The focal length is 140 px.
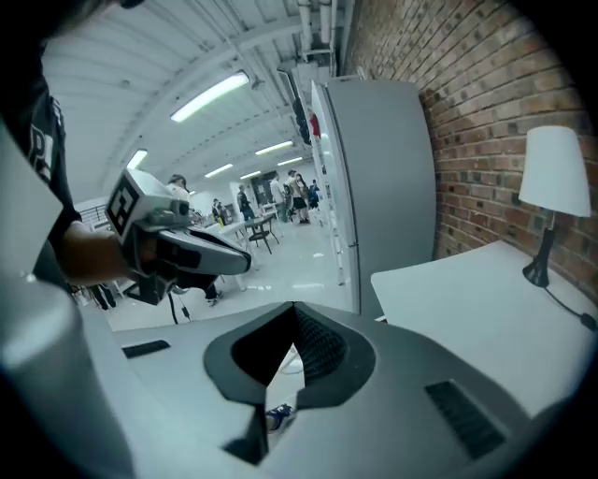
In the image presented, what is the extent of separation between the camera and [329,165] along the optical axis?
2.522 ft

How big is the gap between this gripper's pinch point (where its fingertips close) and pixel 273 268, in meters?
2.110

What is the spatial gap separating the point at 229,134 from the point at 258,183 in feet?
5.001

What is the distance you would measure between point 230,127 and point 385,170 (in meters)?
3.722

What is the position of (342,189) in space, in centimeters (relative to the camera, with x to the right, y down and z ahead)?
(22.2, -21.5, 63.1)

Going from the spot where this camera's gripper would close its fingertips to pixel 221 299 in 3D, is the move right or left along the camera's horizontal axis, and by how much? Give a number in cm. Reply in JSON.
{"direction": "left", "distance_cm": 94.9}

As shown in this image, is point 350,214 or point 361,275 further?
point 361,275

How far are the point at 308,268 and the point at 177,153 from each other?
4.330m

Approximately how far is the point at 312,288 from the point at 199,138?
4.052 meters

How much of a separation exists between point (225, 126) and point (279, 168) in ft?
5.908

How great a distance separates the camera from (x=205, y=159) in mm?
3473

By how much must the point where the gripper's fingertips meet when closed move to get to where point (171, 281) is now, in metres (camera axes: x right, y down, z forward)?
(-0.156, 0.008, 0.037)

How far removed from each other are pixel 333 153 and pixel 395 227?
0.495 m

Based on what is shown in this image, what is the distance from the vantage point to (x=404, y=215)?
0.625 meters

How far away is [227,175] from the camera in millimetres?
3839

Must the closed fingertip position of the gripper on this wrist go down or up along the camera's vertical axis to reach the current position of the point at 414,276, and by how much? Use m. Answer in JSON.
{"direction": "down", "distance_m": 0.063}

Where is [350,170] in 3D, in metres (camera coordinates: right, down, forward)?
(0.257, -0.298, 0.598)

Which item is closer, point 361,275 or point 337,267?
point 361,275

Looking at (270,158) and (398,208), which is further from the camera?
(270,158)

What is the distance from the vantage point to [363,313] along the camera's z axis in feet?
2.873

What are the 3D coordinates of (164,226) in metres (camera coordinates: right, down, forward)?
(-0.152, -0.009, 0.128)

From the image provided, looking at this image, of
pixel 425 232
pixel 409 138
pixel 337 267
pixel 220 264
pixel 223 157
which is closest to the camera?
pixel 220 264

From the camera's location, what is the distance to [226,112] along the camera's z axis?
2.124 metres

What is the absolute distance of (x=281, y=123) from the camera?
311.0 cm

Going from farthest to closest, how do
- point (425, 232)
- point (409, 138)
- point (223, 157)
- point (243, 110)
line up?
point (223, 157) > point (243, 110) > point (425, 232) > point (409, 138)

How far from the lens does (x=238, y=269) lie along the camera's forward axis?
0.491ft

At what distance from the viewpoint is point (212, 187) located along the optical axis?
3923mm
